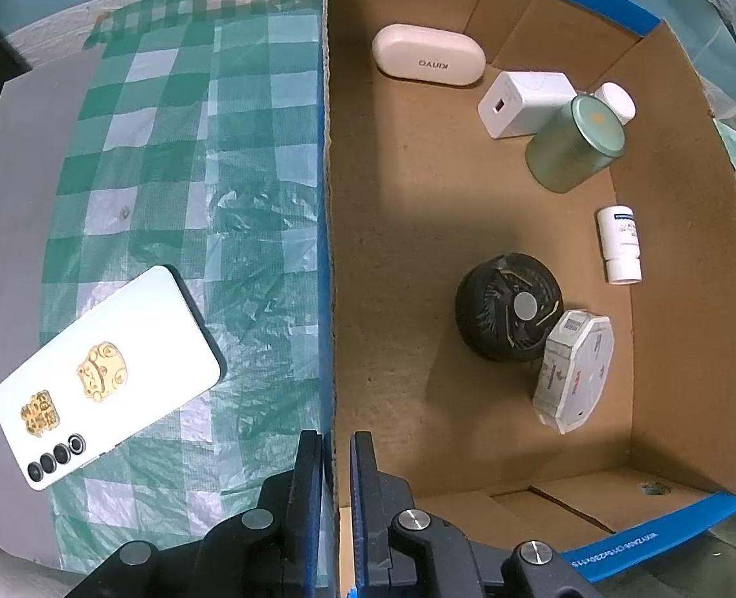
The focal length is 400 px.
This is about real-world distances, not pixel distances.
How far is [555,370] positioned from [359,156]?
0.162 m

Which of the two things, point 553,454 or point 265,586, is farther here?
point 553,454

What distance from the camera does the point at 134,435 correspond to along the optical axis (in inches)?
7.25

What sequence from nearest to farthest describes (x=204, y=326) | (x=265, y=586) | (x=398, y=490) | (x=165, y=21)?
1. (x=265, y=586)
2. (x=398, y=490)
3. (x=204, y=326)
4. (x=165, y=21)

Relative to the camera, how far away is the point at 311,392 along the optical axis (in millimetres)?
204

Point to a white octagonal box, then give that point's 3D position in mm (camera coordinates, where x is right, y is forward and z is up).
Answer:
[574,371], at (107, 182, -34)

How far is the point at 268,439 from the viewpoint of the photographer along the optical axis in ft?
0.645

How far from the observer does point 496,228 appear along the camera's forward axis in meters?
0.233

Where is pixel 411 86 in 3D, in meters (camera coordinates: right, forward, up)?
(0.032, 0.240, 0.144)

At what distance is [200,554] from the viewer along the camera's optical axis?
0.192ft

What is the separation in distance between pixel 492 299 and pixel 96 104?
0.290m

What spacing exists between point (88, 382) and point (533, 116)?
30.8cm

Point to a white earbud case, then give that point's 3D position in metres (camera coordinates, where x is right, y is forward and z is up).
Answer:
(430,55), at (0.042, 0.215, 0.154)

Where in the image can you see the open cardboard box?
(330, 227)

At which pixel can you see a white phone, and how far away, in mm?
(103, 376), 183 mm

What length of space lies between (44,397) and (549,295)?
11.75 inches

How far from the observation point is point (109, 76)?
0.699 feet

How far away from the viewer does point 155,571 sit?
0.180 ft

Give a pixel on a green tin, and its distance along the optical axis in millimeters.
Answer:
(576,146), 195 millimeters

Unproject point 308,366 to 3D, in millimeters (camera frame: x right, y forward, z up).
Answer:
(-31, 206, -36)

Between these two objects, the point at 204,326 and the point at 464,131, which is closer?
the point at 204,326

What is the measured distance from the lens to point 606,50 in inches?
8.25

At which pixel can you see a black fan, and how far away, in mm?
(508, 306), 196 mm
